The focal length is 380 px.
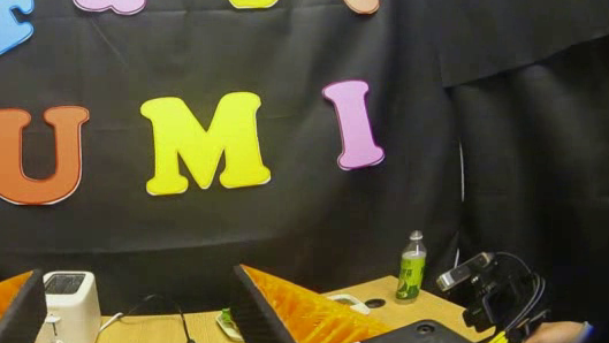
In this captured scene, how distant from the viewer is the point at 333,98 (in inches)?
41.92

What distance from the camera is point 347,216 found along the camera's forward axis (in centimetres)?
106.3

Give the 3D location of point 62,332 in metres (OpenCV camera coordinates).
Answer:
(-0.381, 0.354, 0.503)

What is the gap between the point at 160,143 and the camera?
88.9 centimetres

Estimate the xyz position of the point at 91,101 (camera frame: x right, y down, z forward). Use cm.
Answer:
(-54.4, -20.1, 81.6)

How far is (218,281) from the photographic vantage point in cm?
92.7

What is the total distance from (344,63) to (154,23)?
586mm

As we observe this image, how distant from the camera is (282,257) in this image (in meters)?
1.003

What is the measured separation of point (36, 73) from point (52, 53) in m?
0.079

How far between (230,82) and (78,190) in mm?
529

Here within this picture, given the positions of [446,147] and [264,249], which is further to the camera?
[446,147]

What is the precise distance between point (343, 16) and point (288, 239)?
780 mm

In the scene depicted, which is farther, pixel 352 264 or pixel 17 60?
pixel 352 264

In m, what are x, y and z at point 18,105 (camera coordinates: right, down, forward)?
(-0.728, -0.182, 0.725)

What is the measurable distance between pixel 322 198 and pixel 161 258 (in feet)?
1.534

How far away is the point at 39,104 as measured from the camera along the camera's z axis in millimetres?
753

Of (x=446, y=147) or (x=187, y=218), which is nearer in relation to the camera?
(x=187, y=218)

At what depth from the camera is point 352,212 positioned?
1.069 metres

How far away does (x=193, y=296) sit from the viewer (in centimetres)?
89.8

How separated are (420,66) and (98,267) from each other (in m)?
1.165

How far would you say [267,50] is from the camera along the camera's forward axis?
102.6 cm
